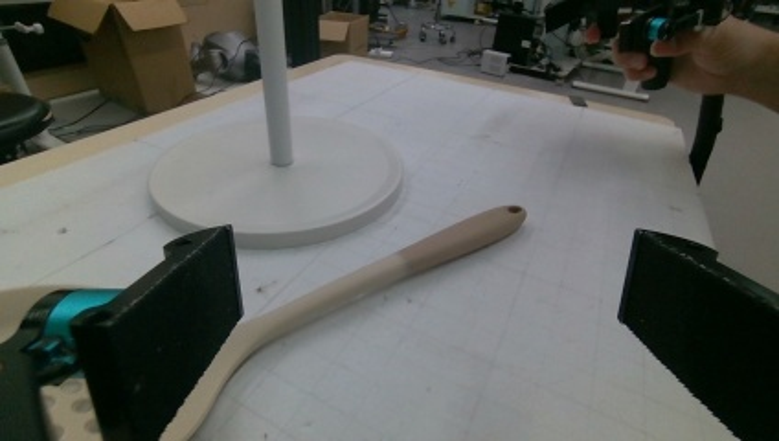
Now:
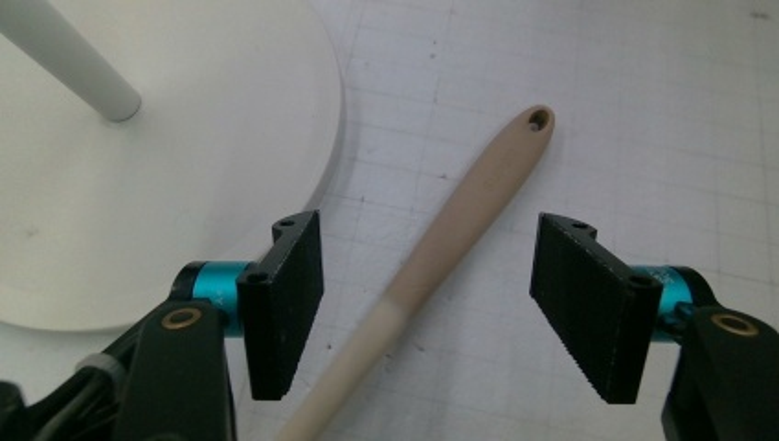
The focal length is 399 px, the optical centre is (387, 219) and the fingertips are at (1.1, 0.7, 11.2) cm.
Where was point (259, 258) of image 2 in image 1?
[321, 227]
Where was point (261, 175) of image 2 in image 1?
[341, 199]
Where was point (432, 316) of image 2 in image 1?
[423, 285]
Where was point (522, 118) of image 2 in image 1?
[504, 207]
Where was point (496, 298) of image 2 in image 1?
[470, 289]
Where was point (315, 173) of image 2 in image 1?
[372, 204]
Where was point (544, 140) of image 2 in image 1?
[517, 220]
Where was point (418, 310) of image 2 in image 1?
[414, 271]
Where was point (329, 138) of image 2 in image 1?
[384, 196]
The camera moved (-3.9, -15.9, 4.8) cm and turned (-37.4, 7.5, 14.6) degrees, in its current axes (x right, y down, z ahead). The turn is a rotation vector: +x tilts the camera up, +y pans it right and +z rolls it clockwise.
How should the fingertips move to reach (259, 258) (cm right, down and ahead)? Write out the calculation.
Match in image 1: (321, 227)
Lens distortion: small
With the camera's turn undone = (321, 227) rotated by (37.4, -7.5, -14.6) degrees = (209, -44)
Disparity in y = -44 − 258 = -302 px
Pixels from centre = -44 − 219 = -263 px
Depth = (focal length × move down − pixels from centre × move ahead) / disparity = (399 × (-15.9) − (-263) × 4.8) / (-302) = (-6344.1 − (-1262.4)) / (-302) = -5081.7 / (-302) = 16.8 cm
Right of the camera = (x − centre x) × depth / focal length = (259 − 387) × 16.8 / 399 = -5.4 cm
Down from the camera = (y − centre y) × depth / focal length = (258 − 219) × 16.8 / 399 = 1.6 cm
From the fingertips = (right, down, depth) − fingertips = (-5.4, 1.6, 16.8) − (1.1, 0.7, 11.2) = (-6.5, 0.9, 5.6) cm
Between the fingers? no
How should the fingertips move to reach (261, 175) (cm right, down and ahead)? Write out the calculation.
Match in image 1: (341, 199)
Lens distortion: small
With the camera's turn undone = (341, 199) rotated by (37.4, -7.5, -14.6) degrees = (217, -94)
Disparity in y = -94 − 175 = -269 px
Pixels from centre = -94 − 219 = -313 px
Depth = (focal length × move down − pixels from centre × move ahead) / disparity = (399 × (-15.9) − (-313) × 4.8) / (-269) = (-6344.1 − (-1502.4)) / (-269) = -4841.7 / (-269) = 18.0 cm
Right of the camera = (x − centre x) × depth / focal length = (261 − 387) × 18.0 / 399 = -5.7 cm
Down from the camera = (y − centre y) × depth / focal length = (175 − 219) × 18.0 / 399 = -2.0 cm
From the fingertips = (right, down, depth) − fingertips = (-5.7, -2.0, 18.0) − (1.1, 0.7, 11.2) = (-6.8, -2.7, 6.8) cm
Between the fingers? no
